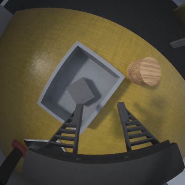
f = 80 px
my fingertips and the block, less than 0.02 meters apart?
No
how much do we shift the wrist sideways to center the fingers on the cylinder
That's 0.076 meters to the right.
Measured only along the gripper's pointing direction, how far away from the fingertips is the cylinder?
Looks like 0.038 meters.
